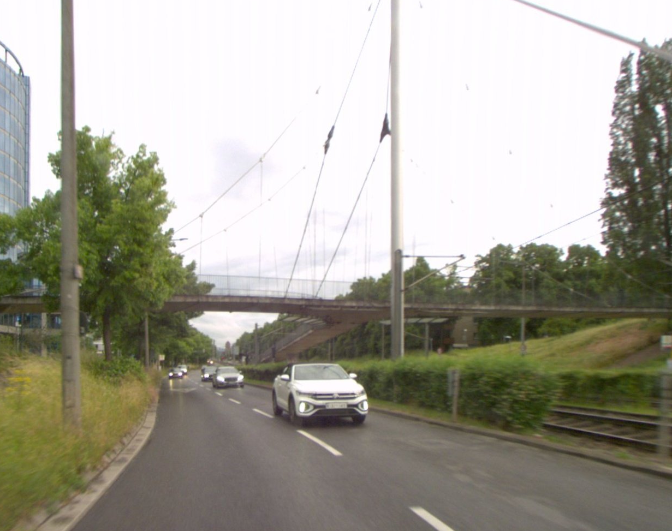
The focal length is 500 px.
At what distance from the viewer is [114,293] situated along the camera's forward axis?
61.1 feet

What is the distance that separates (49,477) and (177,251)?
38.3 metres

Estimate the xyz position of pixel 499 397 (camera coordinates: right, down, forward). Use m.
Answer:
(3.40, 2.85, 10.98)

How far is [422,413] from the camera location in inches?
537

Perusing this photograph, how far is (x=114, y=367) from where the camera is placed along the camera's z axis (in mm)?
18478

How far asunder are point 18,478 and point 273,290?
86.4 feet

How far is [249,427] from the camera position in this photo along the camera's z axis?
1212 centimetres

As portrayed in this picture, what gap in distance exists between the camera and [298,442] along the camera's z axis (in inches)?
380

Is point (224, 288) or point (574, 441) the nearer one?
point (574, 441)

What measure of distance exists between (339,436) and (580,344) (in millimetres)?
54566

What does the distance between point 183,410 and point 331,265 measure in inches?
1638

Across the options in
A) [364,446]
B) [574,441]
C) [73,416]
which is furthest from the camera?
[574,441]

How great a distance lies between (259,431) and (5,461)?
23.3 feet

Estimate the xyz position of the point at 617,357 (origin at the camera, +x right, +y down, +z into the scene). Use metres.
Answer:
(24.47, 8.60, 48.17)

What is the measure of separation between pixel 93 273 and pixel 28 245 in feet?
9.04

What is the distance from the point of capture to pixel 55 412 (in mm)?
7370

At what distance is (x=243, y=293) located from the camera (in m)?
29.5

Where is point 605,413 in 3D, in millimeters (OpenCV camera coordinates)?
(7305, 4180, 14595)

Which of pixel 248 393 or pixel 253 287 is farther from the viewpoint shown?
pixel 253 287

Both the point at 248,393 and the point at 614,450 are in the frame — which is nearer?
the point at 614,450

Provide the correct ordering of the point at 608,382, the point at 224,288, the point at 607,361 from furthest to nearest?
1. the point at 607,361
2. the point at 224,288
3. the point at 608,382

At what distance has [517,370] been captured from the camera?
10.8 meters

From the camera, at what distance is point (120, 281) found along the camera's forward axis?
17.2 meters
